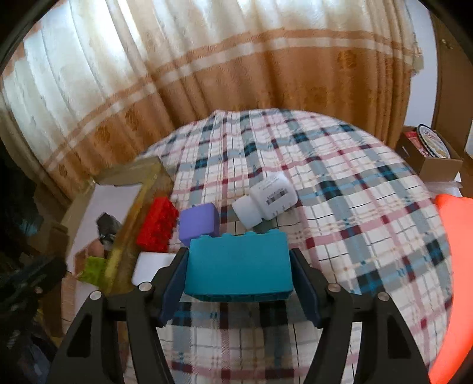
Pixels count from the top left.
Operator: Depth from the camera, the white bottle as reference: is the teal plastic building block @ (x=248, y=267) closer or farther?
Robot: closer
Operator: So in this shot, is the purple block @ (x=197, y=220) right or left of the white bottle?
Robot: left
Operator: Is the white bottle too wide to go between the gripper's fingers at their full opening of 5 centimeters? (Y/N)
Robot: N
